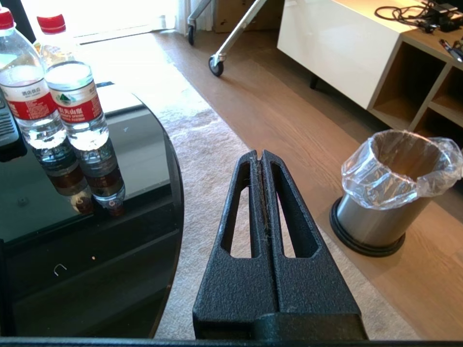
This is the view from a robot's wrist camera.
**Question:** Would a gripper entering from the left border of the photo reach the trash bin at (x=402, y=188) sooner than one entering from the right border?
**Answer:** no

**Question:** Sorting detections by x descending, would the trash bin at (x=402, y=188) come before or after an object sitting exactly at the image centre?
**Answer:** before

